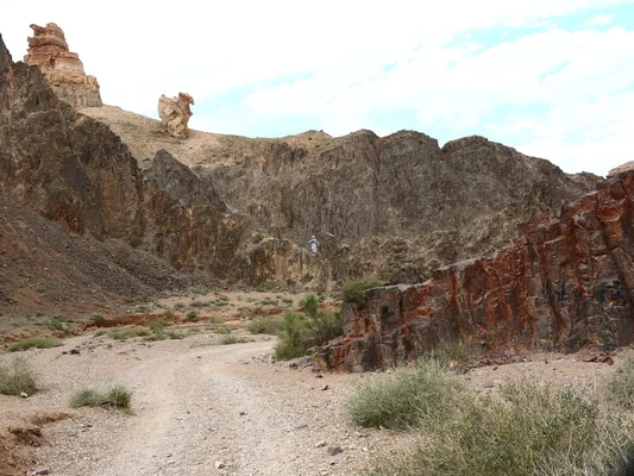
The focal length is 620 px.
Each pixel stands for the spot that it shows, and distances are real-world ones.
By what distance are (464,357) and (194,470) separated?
743 cm

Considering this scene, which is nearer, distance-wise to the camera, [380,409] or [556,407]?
[556,407]

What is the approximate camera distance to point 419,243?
4948 centimetres

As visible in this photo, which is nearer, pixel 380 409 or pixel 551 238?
pixel 380 409

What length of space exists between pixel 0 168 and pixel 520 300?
45229mm

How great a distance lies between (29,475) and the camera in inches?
313

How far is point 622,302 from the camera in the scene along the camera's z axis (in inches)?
475

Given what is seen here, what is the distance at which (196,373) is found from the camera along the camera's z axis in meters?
18.4

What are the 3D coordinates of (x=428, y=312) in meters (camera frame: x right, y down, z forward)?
(2.69, 1.79, 15.02)

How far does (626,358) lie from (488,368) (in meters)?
3.55

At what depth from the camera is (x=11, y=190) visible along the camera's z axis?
48016 millimetres

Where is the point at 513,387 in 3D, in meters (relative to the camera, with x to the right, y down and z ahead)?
(2.07, 1.58, 6.60)

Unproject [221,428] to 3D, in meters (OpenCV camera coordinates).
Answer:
(-1.59, 3.18, 10.36)

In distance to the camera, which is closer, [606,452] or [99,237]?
[606,452]

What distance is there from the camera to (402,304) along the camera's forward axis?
1568 centimetres

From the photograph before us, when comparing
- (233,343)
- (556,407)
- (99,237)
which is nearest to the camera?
(556,407)

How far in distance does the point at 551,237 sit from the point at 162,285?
138 feet

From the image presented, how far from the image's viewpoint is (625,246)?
12.4m

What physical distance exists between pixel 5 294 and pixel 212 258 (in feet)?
88.3

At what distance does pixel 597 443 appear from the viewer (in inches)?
183

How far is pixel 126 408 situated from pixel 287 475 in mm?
6560

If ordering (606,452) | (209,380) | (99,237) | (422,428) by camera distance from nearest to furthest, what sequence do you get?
(606,452) < (422,428) < (209,380) < (99,237)

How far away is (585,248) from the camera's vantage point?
12908 millimetres
